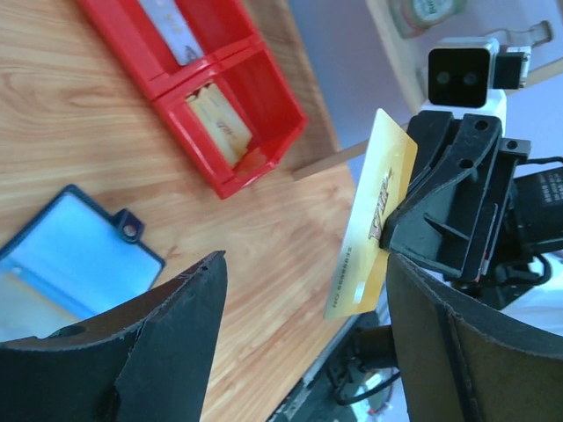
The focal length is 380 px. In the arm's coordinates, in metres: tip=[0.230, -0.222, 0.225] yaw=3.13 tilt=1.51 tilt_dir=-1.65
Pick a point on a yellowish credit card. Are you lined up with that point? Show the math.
Yellowish credit card: at (391, 149)
Where the gripper would land if it went straight down: (304, 259)
Offset right in the picture ≈ 0.010 m
Offset up in the picture ≈ 0.045 m
Picture right, in the arm's axes = (cos(yaw), sin(yaw)) = (cos(3.13), sin(3.13)) = (-1.000, 0.012)
Picture up, in the arm's axes = (-sin(yaw), cos(yaw)) = (-0.012, -1.000)
Move = offset right × picture right + offset up × picture up = 0.010 × (-1.000, 0.012) + 0.045 × (-0.012, -1.000) = (-0.011, -0.045) m
Target = tip + move = (0.230, -0.222) + (-0.011, -0.045) = (0.219, -0.267) m
Distance to move = √((-0.011)² + (-0.045)²) = 0.046 m
Lined up (within 0.02 m)? 0.046 ≥ 0.02, so no
